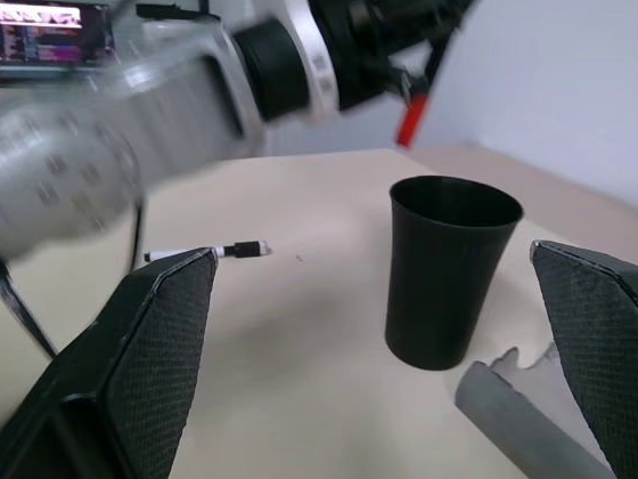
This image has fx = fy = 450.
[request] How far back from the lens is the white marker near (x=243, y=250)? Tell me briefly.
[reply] Depth: 0.406 m.
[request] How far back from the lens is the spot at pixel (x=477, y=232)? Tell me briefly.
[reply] Depth: 0.236 m.
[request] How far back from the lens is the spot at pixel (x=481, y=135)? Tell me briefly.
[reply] Depth: 0.788 m.
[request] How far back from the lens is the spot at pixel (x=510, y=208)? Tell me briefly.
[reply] Depth: 0.280 m.
